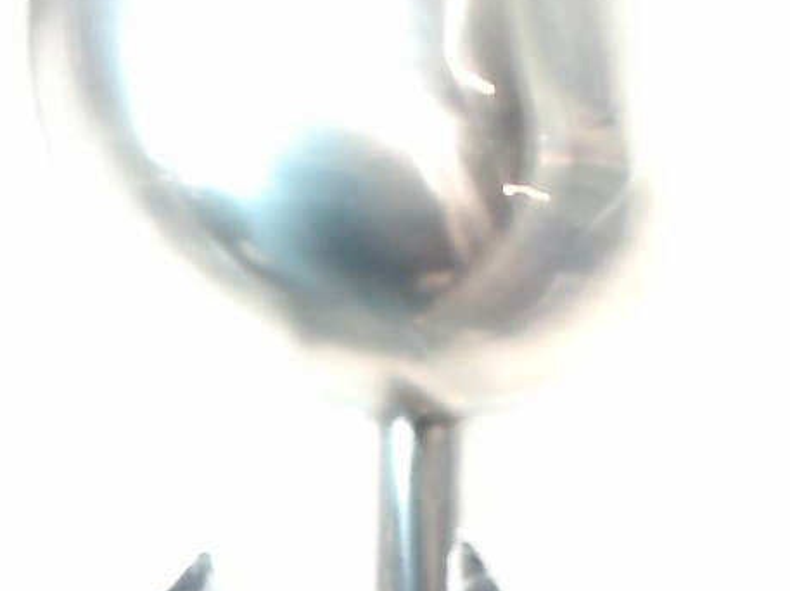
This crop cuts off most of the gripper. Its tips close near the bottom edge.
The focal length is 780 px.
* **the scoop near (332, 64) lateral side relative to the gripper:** left
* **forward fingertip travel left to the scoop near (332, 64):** 0.132 metres
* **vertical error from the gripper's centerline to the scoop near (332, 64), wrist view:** 0.028 metres up
